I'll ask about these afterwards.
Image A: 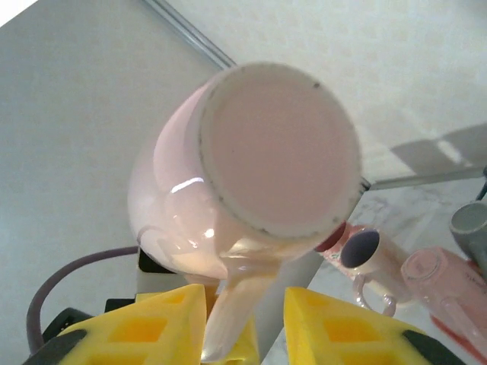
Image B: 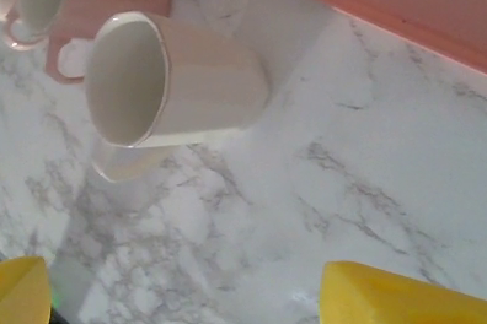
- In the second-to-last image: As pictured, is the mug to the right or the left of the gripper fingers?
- Right.
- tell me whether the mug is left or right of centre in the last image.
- Left.
